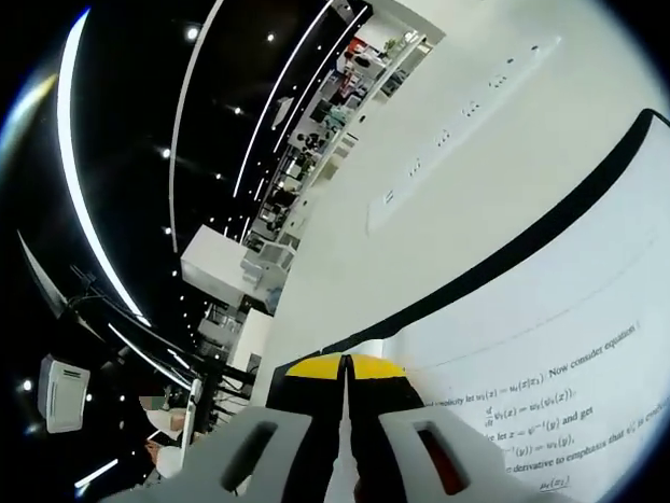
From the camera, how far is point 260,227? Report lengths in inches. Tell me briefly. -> The camera sees point 260,227 at a depth of 199.5 in.
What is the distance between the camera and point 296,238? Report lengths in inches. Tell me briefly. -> Point 296,238 lies at roughly 125.0 in from the camera.
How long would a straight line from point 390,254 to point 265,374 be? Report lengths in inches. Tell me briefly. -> The estimated distance from point 265,374 to point 390,254 is 13.0 in.
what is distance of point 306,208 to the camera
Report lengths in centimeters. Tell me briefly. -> From where the picture was taken, point 306,208 is about 256.4 cm away.
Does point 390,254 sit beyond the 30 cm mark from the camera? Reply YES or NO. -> NO
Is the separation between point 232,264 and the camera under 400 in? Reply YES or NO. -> YES
